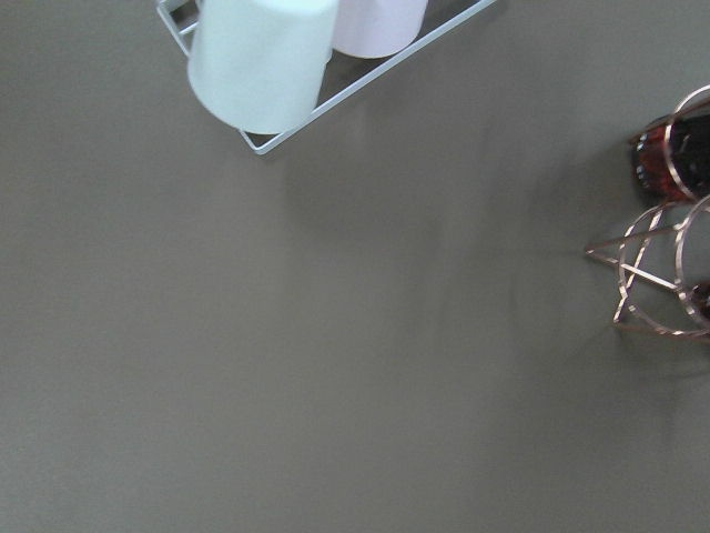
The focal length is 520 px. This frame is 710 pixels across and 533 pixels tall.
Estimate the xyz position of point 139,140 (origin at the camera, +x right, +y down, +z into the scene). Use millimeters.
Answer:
(-155, -92, 369)

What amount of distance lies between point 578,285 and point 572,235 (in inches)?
1.54

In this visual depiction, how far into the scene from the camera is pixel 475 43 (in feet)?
1.332

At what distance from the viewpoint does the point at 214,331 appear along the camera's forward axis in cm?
36.8

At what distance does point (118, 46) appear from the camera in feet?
1.208

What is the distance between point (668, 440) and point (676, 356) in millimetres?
66

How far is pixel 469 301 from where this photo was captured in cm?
39.3

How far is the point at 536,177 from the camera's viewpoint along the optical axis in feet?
1.333

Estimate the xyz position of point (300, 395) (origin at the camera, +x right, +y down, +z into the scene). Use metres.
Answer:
(-0.040, 0.091, 0.372)

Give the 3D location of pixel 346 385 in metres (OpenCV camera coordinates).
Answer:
(-0.007, 0.085, 0.377)

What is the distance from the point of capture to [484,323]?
39.3 centimetres

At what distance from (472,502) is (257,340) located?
0.653ft

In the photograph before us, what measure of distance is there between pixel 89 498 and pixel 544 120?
43.5cm

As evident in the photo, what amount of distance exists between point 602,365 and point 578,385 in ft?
0.083

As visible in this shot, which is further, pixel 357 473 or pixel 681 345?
pixel 681 345

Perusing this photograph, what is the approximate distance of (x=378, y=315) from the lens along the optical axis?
38.3 centimetres

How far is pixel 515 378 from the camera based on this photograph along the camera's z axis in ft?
1.289

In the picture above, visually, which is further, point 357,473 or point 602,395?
point 602,395

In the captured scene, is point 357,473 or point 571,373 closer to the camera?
point 357,473

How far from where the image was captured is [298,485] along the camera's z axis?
36.9 cm

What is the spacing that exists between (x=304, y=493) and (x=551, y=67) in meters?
0.379
